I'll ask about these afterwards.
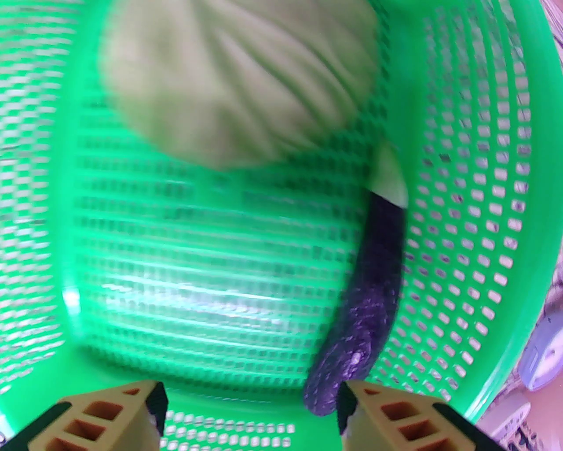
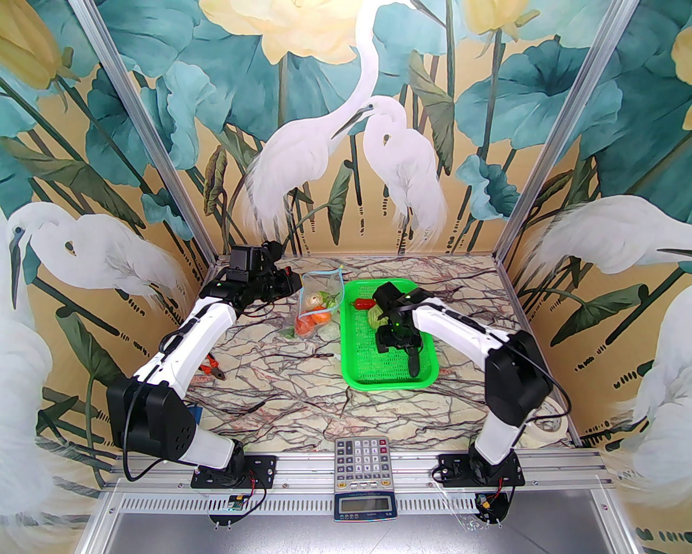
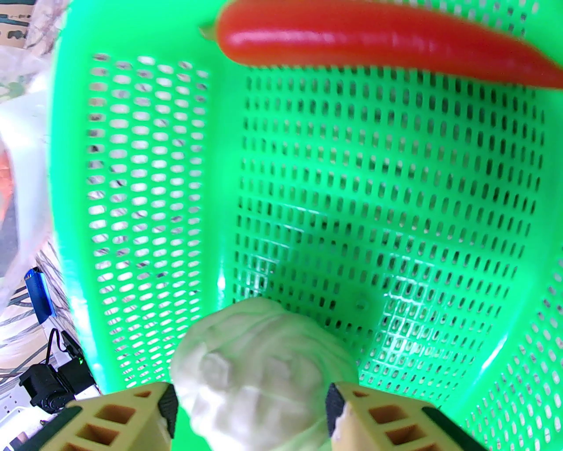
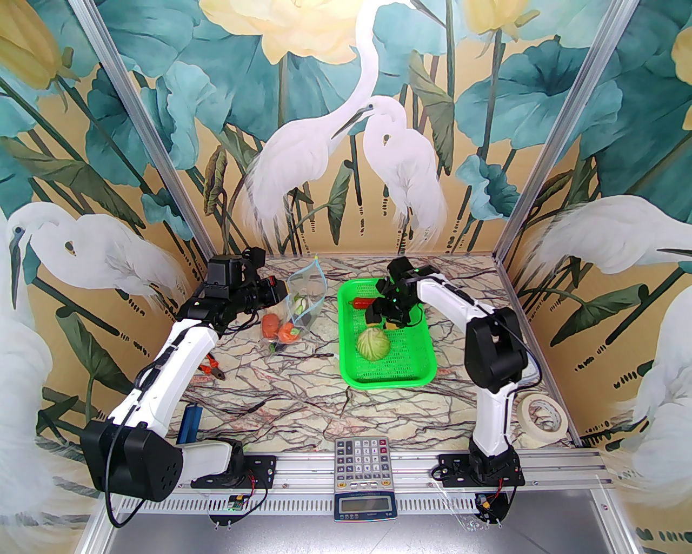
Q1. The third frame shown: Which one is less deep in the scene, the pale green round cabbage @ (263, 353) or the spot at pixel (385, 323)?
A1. Between the pale green round cabbage @ (263, 353) and the spot at pixel (385, 323), the one more in the foreground is the pale green round cabbage @ (263, 353).

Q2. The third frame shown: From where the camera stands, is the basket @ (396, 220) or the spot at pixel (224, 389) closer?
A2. Measured from the camera, the closer of the basket @ (396, 220) and the spot at pixel (224, 389) is the spot at pixel (224, 389).

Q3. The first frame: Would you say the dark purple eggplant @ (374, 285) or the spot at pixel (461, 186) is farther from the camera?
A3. From the camera's viewpoint, the farther of the dark purple eggplant @ (374, 285) and the spot at pixel (461, 186) is the dark purple eggplant @ (374, 285).

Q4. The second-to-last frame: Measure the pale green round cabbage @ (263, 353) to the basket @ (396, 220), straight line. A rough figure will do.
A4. The basket @ (396, 220) lies at a distance from the pale green round cabbage @ (263, 353) of about 9 centimeters.

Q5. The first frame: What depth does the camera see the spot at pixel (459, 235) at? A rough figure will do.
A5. The depth at the spot at pixel (459, 235) is 11 centimeters.

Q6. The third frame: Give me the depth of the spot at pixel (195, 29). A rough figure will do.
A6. The spot at pixel (195, 29) appears at a camera distance of 12 centimeters.

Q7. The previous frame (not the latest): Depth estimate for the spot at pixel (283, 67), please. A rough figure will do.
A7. The spot at pixel (283, 67) is at a depth of 14 centimeters.

